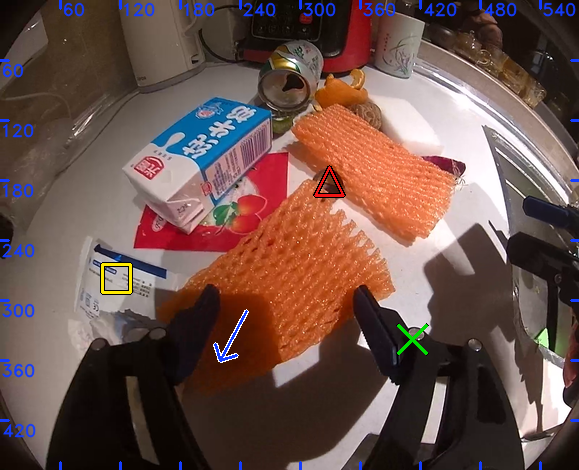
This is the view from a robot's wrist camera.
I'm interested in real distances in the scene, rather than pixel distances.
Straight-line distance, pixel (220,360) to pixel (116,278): 9.5 centimeters.
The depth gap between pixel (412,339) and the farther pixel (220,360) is 3.8 centimeters.
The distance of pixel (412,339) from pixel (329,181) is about 11.6 centimeters.
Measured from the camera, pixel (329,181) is 15.2 centimeters away.
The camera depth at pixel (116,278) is 12.4 centimeters.
